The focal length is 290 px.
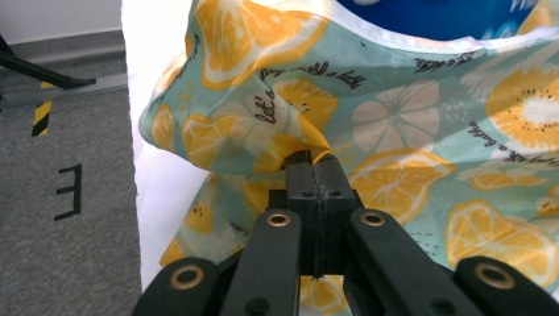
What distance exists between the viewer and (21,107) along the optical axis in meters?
1.094

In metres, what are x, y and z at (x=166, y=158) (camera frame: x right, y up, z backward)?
(-0.082, 0.000, -0.207)

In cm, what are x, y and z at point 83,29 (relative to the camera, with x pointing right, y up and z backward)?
(-87.8, 57.6, -126.8)

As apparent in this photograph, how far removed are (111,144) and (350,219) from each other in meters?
1.111

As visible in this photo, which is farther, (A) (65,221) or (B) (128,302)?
(A) (65,221)

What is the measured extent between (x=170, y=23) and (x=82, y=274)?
28.61 inches

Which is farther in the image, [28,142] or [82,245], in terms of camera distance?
[28,142]

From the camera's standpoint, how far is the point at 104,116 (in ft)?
3.543

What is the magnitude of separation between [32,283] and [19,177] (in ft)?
1.219

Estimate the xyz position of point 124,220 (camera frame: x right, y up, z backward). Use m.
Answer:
(-0.453, -0.182, -0.829)

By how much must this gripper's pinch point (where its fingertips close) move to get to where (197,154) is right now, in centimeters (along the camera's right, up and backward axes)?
(-4.6, 0.9, -1.3)

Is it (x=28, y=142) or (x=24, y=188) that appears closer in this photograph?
(x=24, y=188)

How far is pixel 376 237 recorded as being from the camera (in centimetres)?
6.4

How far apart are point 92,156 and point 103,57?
613mm

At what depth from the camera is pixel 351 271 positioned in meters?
0.073

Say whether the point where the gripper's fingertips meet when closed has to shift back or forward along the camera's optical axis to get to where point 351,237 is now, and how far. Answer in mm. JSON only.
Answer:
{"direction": "back", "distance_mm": 44}

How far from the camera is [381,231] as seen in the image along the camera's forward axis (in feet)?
0.217

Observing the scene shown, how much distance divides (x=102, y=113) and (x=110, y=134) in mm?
126

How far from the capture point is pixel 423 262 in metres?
0.054

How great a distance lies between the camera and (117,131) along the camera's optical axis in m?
1.039

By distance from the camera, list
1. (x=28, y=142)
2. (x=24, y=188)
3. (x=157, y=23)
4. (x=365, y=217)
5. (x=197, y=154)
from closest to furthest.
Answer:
(x=365, y=217) → (x=197, y=154) → (x=157, y=23) → (x=24, y=188) → (x=28, y=142)

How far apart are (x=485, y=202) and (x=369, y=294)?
149mm

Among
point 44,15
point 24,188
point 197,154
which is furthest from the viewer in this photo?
point 44,15

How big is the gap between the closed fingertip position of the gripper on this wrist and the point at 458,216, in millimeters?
114

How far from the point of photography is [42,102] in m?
1.115

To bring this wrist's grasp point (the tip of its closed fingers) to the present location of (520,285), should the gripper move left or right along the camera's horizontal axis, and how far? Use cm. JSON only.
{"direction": "right", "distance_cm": 3.3}

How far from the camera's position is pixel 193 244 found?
15.5cm
